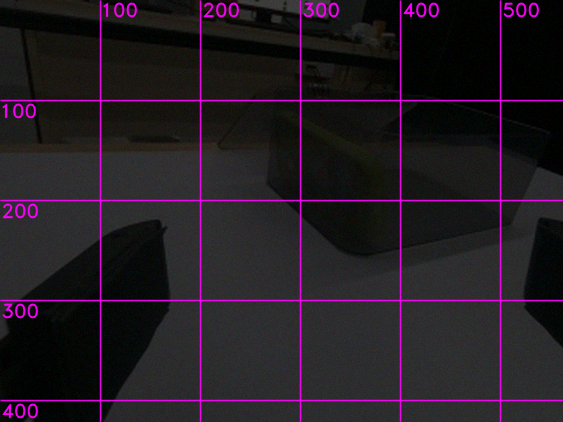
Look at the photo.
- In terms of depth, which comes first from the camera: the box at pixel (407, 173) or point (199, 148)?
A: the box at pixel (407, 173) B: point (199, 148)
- A
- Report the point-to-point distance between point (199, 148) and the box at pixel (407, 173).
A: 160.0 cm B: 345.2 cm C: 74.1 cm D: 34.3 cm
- D
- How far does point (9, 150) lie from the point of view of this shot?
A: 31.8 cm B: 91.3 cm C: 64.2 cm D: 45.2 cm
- D
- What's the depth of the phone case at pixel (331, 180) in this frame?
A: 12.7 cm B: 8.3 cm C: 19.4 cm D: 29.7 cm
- D
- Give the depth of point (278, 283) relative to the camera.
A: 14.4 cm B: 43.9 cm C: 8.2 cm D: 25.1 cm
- D
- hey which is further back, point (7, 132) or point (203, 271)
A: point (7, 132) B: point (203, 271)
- A
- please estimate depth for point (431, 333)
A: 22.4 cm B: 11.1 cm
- A
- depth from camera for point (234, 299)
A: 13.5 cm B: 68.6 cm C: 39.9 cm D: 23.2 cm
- D
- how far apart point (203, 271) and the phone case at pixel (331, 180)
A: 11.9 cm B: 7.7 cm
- A
